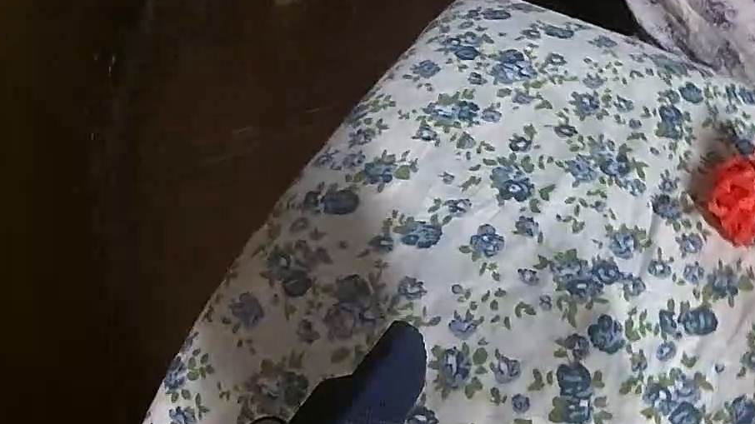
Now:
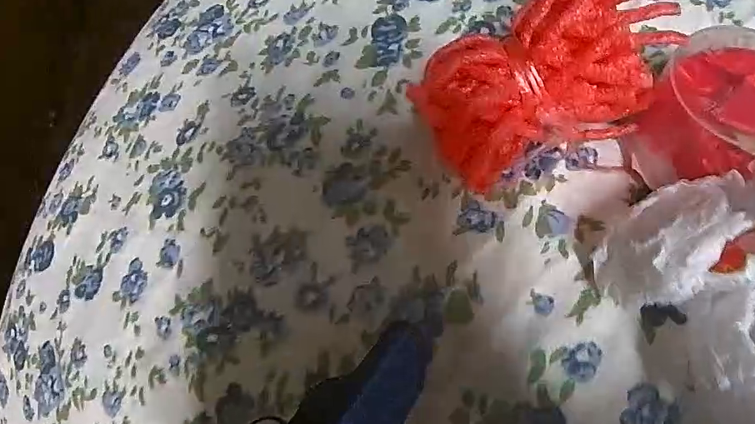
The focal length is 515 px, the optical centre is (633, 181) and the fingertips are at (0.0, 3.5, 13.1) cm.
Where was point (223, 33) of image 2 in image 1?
[529, 76]
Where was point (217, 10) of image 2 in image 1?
[517, 54]
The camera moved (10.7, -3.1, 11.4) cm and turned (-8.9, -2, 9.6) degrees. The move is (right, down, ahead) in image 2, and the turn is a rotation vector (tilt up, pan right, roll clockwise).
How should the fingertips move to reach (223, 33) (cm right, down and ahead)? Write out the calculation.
In image 1: (529, 76)
Lens distortion: too large to triangulate
Estimated depth ≈ 15.4 cm
Right of the camera ≈ -16.8 cm
Down from the camera ≈ -6.0 cm
Offset = (right, down, depth) - fingertips = (-16.8, -6.0, 15.4) - (0.0, 3.5, 13.1) = (-16.8, -9.5, 2.3) cm
If I closed now, would that point be between the fingertips? no
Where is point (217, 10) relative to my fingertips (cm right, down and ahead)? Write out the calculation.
In image 1: (517, 54)
Lens distortion: too large to triangulate
Estimated depth ≈ 15.9 cm
Right of the camera ≈ -18.0 cm
Down from the camera ≈ -7.4 cm
Offset = (right, down, depth) - fingertips = (-18.0, -7.4, 15.9) - (0.0, 3.5, 13.1) = (-18.0, -10.9, 2.8) cm
If I closed now, would that point be between the fingertips? no
